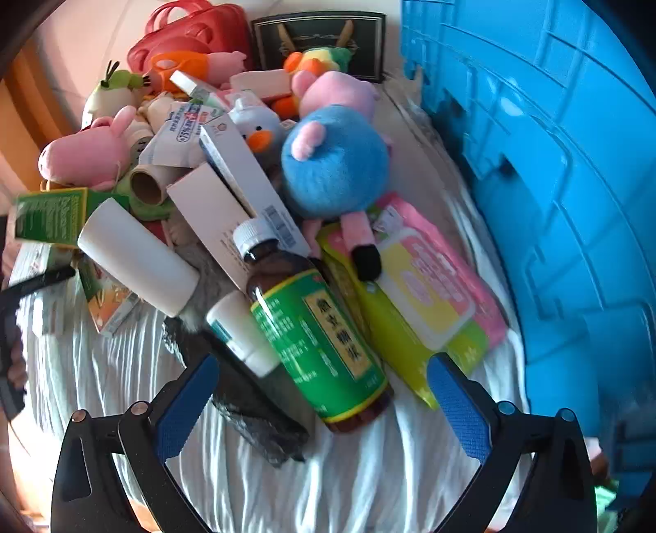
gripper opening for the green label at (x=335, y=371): 5 cm.
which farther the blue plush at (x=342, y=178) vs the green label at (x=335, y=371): The blue plush.
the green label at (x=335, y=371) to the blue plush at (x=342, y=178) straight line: 12 cm.
